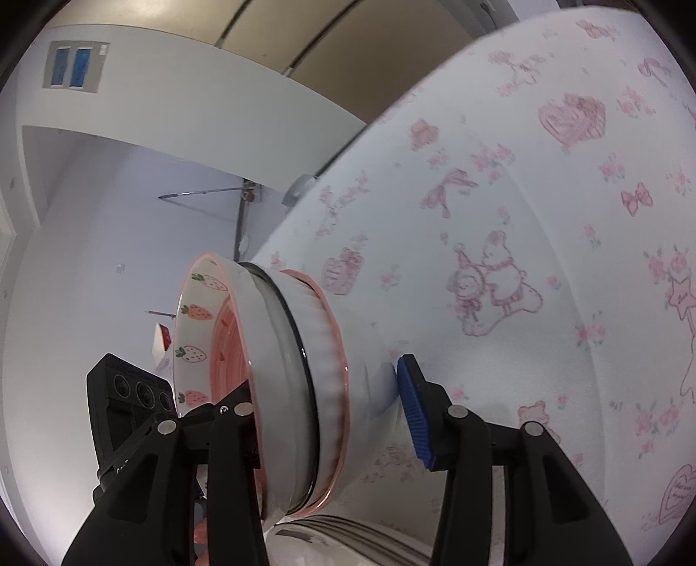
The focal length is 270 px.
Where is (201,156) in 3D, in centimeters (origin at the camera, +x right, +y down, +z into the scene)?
(-90.7, -83.0, 133.5)

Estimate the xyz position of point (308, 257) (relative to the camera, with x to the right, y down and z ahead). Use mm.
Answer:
(-35, -30, 243)

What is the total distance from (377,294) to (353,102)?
0.856m

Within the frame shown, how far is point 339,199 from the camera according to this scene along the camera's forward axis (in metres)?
0.224

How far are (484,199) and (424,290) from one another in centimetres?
6.1

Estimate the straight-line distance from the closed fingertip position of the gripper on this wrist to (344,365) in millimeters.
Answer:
41

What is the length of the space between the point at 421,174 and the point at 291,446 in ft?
0.543

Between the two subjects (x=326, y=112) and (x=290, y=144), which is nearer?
(x=326, y=112)

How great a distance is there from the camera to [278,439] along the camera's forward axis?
0.067 meters

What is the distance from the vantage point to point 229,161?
1.433m

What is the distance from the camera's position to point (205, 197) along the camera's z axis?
8.692 feet

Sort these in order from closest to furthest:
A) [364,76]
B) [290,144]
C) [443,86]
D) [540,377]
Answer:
[540,377]
[443,86]
[364,76]
[290,144]

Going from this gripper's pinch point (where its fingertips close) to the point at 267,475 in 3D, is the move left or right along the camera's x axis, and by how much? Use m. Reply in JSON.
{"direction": "left", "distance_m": 0.024}

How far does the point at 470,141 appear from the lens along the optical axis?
132mm

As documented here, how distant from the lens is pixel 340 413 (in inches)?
3.28

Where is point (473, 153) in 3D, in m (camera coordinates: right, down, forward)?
(0.075, -0.081, 0.130)

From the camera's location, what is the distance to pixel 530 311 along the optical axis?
0.098 metres

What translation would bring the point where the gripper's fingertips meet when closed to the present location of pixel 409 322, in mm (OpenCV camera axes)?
(35, -18, 19)

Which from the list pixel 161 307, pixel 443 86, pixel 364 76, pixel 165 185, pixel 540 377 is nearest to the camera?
pixel 540 377

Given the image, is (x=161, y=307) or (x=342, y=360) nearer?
(x=342, y=360)

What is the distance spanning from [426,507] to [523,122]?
0.226 metres

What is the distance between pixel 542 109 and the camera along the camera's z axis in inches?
3.72

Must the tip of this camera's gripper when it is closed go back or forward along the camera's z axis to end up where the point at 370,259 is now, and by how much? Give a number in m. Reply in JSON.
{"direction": "forward", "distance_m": 0.053}

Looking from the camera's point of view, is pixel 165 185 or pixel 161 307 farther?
pixel 165 185

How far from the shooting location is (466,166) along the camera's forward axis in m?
0.134

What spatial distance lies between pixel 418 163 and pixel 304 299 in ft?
0.415

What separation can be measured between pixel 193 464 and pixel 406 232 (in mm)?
161
